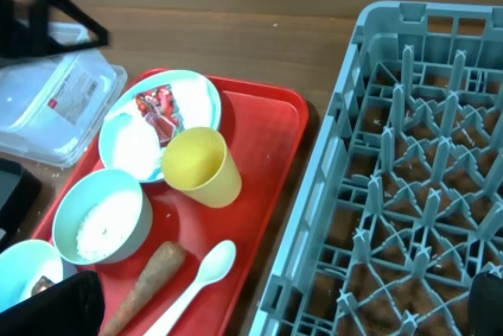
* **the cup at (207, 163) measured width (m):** 0.075
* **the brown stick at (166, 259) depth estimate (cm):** 42.1
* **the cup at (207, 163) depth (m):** 0.447
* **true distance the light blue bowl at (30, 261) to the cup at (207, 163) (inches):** 9.8
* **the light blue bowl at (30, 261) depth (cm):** 46.2
